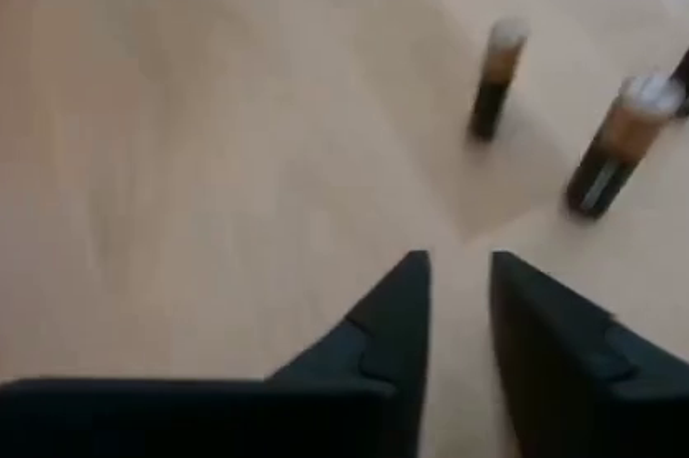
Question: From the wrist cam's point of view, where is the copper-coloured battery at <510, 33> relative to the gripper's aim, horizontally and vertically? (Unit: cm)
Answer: Right 1cm, up 4cm.

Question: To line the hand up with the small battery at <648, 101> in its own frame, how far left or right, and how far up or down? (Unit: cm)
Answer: Right 4cm, up 3cm.

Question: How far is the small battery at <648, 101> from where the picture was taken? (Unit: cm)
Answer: 12cm.

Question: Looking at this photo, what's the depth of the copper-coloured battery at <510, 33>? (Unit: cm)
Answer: 14cm.

